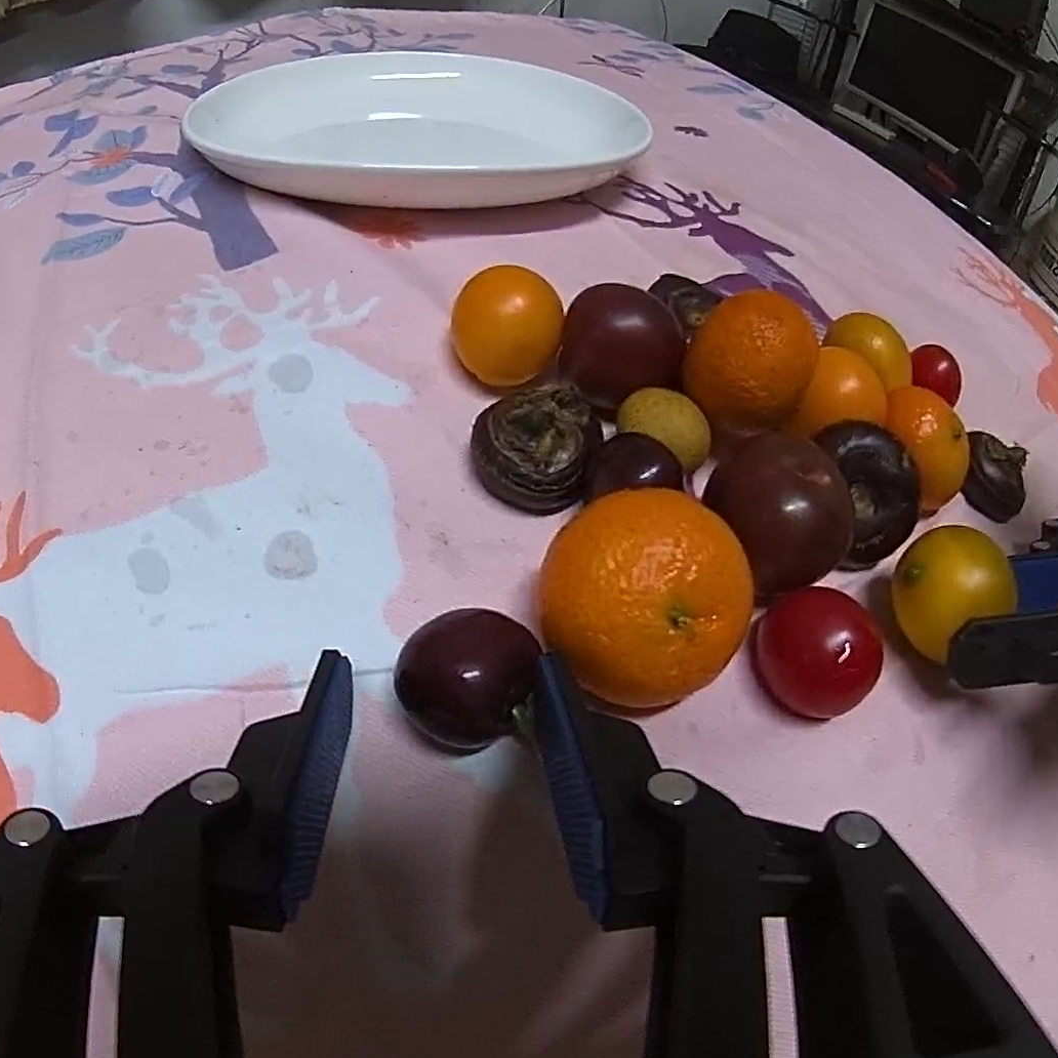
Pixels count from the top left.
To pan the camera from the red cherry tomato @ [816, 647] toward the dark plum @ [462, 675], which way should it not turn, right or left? right
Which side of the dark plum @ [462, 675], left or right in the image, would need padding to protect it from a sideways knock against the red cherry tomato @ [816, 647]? right
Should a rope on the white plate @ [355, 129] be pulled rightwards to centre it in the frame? yes
